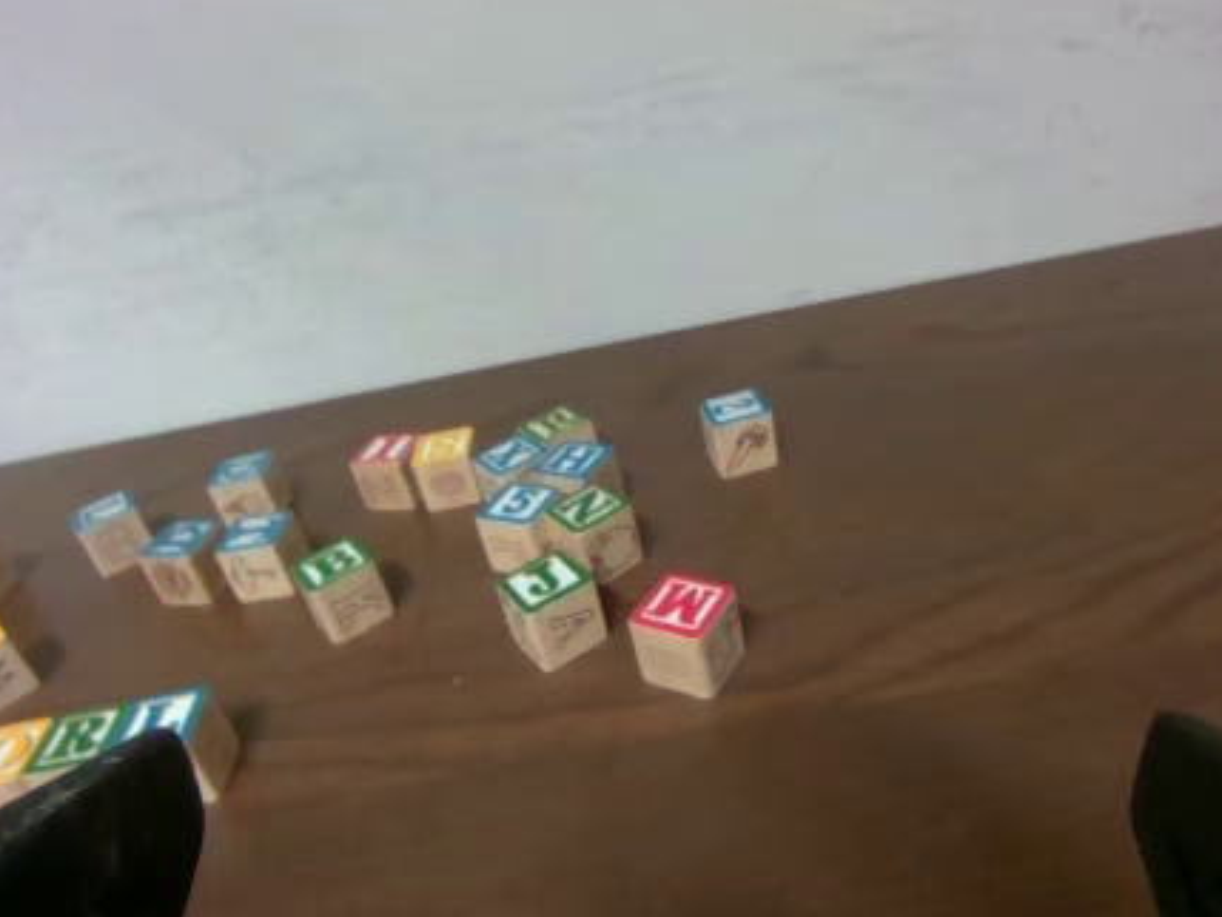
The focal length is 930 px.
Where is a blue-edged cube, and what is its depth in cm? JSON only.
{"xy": [180, 565], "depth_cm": 43.0}
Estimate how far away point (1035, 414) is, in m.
0.456
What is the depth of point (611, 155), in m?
0.568
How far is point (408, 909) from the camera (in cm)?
28.4
